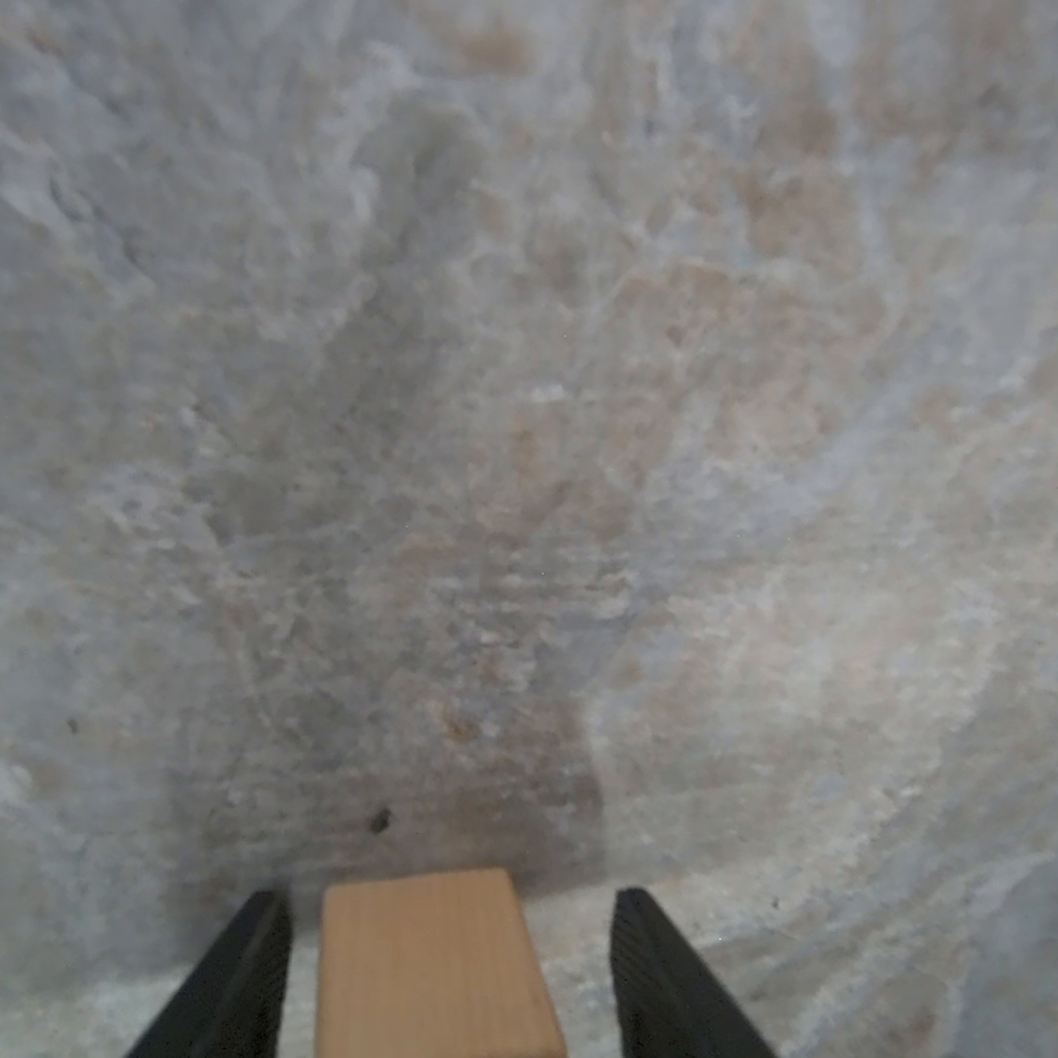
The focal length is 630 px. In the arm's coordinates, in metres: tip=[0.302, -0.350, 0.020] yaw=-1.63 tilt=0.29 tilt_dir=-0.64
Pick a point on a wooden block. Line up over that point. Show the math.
Wooden block: at (438, 1020)
Where the gripper would land: (453, 913)
Gap right in the image ≈ -0.005 m
Gap up in the image ≈ 0.002 m
Image right, in the arm's axes = (cos(yaw), sin(yaw)) = (cos(-1.63), sin(-1.63)) = (-0.059, -0.998)
Image up, in the arm's axes = (-sin(yaw), cos(yaw)) = (0.998, -0.059)
Move = gap right × image right + gap up × image up = -0.005 × (-0.059, -0.998) + 0.002 × (0.998, -0.059) = (0.002, 0.005) m
New position = tip + move = (0.302, -0.350) + (0.002, 0.005) = (0.304, -0.345) m
Length of the move = √(0.002² + 0.005²) = 0.005 m
Lined up to begin with (within 0.02 m)? 0.005 < 0.02, so yes
